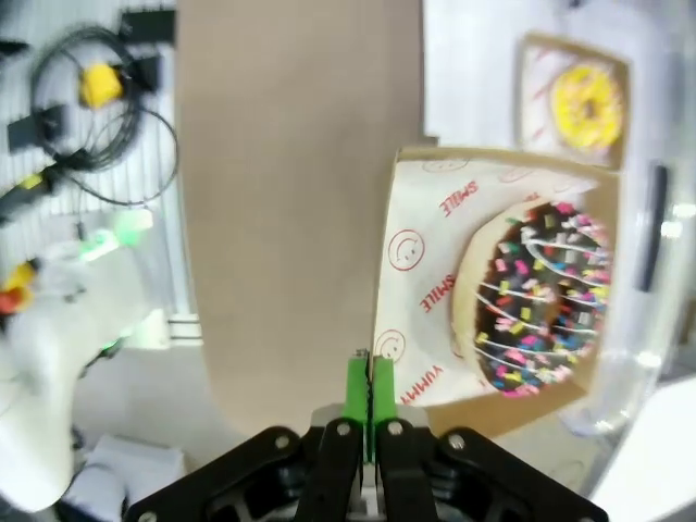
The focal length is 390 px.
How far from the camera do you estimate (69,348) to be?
0.364 m

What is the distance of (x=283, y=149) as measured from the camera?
0.385 m

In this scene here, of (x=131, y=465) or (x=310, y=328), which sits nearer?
(x=310, y=328)

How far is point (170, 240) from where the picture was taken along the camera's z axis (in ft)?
1.845

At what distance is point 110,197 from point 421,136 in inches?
18.53

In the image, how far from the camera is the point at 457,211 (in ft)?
0.487

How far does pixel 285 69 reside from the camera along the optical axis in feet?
1.168

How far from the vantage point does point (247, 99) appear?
36.6 cm

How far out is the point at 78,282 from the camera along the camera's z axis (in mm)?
432

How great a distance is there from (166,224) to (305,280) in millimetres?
270

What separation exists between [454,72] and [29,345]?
0.533 metres

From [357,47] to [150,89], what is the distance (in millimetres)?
316

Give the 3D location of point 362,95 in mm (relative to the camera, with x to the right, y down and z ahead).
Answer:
(13, -174, 367)

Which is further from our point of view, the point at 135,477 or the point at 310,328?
the point at 135,477

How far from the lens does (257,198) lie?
40.2 centimetres

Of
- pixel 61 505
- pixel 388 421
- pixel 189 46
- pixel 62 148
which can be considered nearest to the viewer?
pixel 388 421

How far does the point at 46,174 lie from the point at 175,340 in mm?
354

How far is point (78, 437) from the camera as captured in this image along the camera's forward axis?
1.631 m

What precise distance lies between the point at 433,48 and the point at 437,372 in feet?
1.005

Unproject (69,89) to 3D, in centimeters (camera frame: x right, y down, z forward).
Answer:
(-44.5, -28.7, 46.7)

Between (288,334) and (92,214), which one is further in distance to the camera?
(92,214)

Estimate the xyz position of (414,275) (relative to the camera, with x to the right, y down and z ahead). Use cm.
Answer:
(2.5, 0.2, 15.0)

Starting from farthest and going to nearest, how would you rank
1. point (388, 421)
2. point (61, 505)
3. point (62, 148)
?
1. point (61, 505)
2. point (62, 148)
3. point (388, 421)
